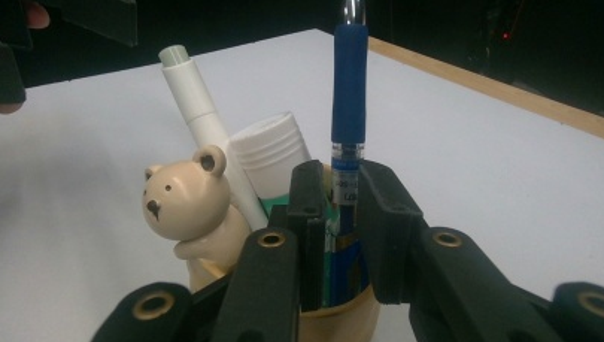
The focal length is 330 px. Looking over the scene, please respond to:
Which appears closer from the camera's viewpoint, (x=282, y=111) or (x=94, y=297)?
(x=94, y=297)

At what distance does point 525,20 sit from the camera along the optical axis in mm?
1722

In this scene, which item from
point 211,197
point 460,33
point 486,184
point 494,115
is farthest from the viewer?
point 460,33

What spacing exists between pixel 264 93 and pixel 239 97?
0.03m

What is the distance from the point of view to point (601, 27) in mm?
1356

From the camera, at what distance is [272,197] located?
12.2 cm

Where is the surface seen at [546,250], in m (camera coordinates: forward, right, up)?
(0.198, 0.151, -0.049)

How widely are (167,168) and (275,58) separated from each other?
39.1 cm

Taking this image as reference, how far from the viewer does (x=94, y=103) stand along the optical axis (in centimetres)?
34.8

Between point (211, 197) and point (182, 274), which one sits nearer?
point (211, 197)

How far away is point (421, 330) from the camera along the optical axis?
2.78 inches

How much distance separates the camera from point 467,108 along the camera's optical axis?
0.34 meters

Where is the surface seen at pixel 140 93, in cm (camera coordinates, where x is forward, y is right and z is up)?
(36.8, -18.3, 8.9)

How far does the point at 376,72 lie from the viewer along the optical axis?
0.41 metres

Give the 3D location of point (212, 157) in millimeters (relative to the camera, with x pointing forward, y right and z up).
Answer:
(97, -27, 4)

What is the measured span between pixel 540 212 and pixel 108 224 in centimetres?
29.5

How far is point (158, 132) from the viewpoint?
0.999 feet

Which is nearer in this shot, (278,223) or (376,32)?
(278,223)

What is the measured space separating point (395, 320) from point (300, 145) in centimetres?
10.8

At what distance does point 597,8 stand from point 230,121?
182.0 centimetres

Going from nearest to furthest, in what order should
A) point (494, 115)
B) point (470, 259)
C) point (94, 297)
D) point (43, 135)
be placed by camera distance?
point (470, 259) < point (94, 297) < point (43, 135) < point (494, 115)

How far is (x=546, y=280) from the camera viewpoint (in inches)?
7.16

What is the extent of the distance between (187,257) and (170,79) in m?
0.06
